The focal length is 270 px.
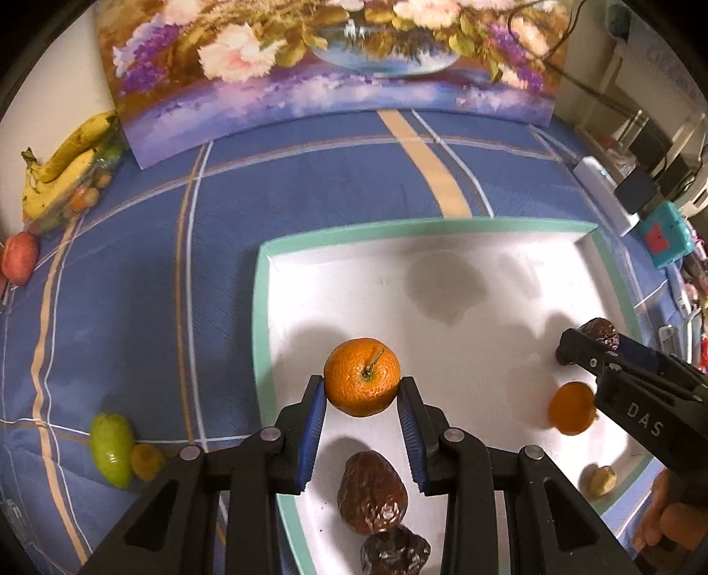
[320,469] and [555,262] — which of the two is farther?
[555,262]

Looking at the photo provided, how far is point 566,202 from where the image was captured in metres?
0.215

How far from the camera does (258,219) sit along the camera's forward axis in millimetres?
180

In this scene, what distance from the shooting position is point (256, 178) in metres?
0.196

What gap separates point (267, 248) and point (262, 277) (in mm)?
17

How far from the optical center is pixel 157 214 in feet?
0.600

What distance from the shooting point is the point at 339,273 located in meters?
0.167

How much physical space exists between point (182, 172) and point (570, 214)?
0.401 m

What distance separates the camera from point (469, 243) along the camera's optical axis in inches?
6.93

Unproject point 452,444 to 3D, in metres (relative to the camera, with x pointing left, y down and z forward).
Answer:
(-0.026, 0.037, 0.066)

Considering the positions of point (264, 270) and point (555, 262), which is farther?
point (555, 262)

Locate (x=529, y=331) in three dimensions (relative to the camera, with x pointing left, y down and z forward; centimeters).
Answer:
(-11.8, 1.5, 16.1)

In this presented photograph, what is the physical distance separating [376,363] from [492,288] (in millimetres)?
113

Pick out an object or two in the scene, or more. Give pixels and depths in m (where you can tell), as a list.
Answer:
- orange [362, 377]: 0.103 m
- white tray [443, 229]: 0.160 m
- floral painting [309, 66]

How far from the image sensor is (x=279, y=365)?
14.3 cm

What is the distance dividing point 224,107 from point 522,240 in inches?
12.21

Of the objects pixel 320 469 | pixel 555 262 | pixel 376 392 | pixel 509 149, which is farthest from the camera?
pixel 509 149

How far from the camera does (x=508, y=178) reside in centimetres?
21.2
